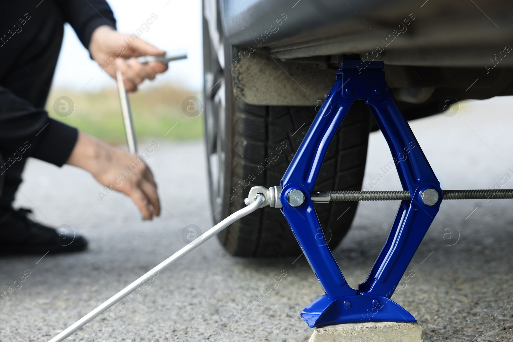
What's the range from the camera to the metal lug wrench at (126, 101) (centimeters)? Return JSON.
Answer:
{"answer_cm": 176.1}
